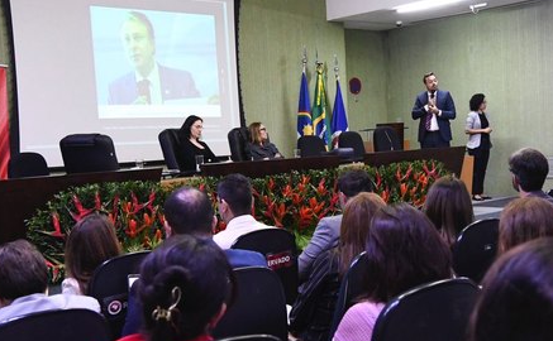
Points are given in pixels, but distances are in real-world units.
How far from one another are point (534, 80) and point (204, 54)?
4509mm

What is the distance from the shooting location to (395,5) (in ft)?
30.2

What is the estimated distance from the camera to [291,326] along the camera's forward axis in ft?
8.09

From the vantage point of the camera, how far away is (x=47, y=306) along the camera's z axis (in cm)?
204

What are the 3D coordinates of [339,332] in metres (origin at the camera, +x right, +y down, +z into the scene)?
(0.16, 0.40, 1.69)

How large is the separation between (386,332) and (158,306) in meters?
0.48

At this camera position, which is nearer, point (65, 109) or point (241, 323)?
point (241, 323)

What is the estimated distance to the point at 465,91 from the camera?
10100 millimetres

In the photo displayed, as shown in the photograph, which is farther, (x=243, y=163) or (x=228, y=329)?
(x=243, y=163)

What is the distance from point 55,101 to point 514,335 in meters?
7.48

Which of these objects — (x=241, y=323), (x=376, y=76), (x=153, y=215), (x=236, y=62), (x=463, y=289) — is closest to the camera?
(x=463, y=289)

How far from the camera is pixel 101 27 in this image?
317 inches

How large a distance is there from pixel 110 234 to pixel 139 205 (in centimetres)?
221

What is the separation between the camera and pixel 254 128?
722cm

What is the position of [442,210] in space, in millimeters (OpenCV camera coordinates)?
(735, 177, 2962)

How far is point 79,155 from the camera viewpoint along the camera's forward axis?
5.23m

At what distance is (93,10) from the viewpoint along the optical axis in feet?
26.2

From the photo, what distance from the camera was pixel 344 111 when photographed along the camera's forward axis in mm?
10105

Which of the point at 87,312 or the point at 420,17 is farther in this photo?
the point at 420,17

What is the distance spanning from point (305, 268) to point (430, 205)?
0.64 meters

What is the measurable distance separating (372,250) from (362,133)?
9.34 metres

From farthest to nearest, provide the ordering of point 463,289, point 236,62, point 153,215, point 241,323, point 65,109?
point 236,62
point 65,109
point 153,215
point 241,323
point 463,289

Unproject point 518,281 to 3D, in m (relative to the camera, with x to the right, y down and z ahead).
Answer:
(0.29, 0.13, 0.79)
